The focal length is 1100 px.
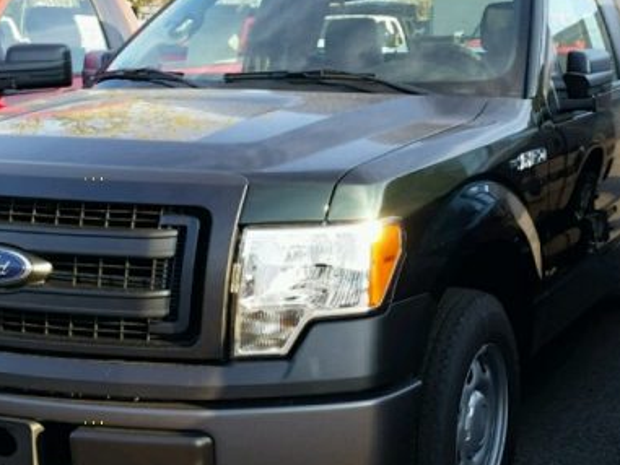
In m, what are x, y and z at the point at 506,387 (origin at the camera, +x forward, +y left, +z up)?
(3.49, -0.62, -0.49)

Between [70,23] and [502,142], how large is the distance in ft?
11.3

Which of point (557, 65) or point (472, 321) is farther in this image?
point (557, 65)

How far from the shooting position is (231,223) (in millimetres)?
2676

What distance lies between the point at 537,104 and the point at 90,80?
71.5 inches

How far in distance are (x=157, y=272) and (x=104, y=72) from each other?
6.29 ft

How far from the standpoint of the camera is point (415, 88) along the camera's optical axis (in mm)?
3858

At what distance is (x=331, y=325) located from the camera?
270 cm

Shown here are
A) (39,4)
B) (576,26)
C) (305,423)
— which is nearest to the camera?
(305,423)

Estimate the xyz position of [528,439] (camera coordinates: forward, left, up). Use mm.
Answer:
(4280, -847, -807)

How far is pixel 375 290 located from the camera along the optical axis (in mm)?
2741

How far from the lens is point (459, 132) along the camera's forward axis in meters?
3.36

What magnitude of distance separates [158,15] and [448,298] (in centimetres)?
223

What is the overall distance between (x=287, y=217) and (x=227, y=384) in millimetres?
436

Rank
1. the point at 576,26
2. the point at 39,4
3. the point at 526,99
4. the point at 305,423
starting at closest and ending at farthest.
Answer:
the point at 305,423
the point at 526,99
the point at 576,26
the point at 39,4

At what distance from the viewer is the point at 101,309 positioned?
2745 millimetres

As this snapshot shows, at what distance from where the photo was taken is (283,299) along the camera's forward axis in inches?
106

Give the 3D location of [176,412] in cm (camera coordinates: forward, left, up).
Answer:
(266, 33, -44)

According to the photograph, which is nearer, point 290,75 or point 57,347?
point 57,347

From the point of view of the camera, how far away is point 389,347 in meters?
2.76

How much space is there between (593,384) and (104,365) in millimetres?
2864

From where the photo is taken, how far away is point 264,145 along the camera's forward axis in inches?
117
